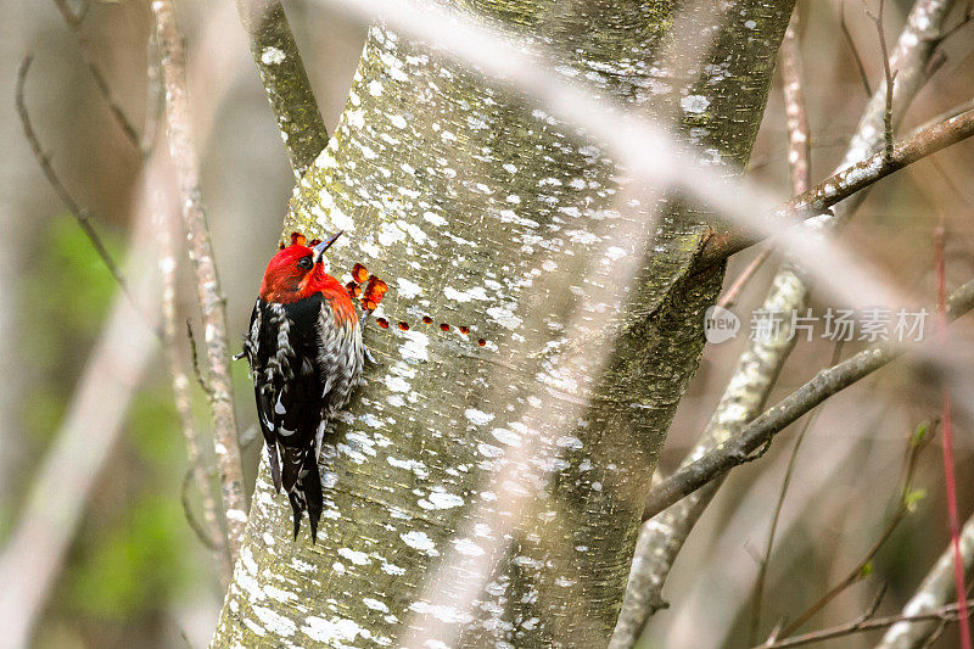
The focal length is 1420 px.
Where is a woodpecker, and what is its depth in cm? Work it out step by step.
Location: (301, 365)
Edges: (296, 538), (303, 236)
Apparent size = √((303 − 296)² + (538 − 236)²) = 302 px
True size ≈ 19.5 cm
Depth = focal length × true size / apparent size = 1420 × 19.5 / 302 = 91.7 cm
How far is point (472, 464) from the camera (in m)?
0.864
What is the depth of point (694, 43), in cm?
83.6
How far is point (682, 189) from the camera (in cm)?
86.1
